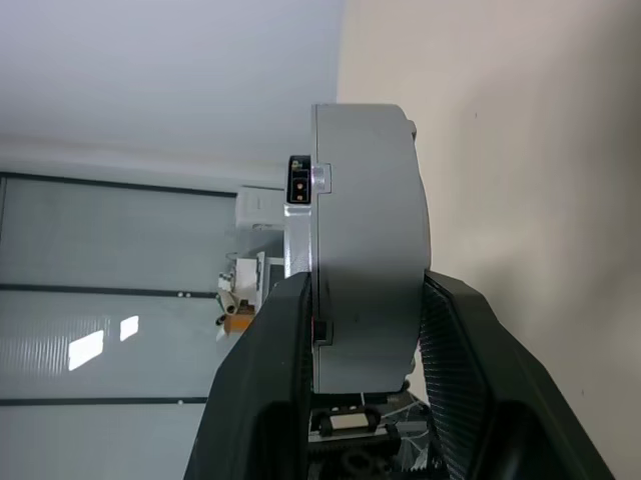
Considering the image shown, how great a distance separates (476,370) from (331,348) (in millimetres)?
40

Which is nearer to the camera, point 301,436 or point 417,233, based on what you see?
point 301,436

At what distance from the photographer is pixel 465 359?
0.068 m

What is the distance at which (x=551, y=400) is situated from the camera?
0.063 metres

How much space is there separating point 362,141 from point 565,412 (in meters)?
0.072

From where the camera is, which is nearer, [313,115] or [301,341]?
[301,341]

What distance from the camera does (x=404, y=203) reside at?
0.311 feet

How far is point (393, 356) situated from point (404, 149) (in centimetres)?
5.2

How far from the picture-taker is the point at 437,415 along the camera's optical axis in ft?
0.257

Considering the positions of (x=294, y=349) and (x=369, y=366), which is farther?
(x=369, y=366)

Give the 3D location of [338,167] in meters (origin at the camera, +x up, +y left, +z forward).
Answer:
(0.018, -0.005, 0.098)

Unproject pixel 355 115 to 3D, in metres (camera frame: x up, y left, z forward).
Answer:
(0.034, -0.011, 0.107)

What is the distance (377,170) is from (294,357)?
53mm

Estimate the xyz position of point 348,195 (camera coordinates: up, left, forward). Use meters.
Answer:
(0.011, -0.008, 0.095)

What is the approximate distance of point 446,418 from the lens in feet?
0.243

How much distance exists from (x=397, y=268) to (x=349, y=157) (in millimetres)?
30

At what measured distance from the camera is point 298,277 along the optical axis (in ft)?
0.283

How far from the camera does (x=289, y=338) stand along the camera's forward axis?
0.069 metres

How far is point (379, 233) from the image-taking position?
92 mm

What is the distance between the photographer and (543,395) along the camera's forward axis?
0.063m
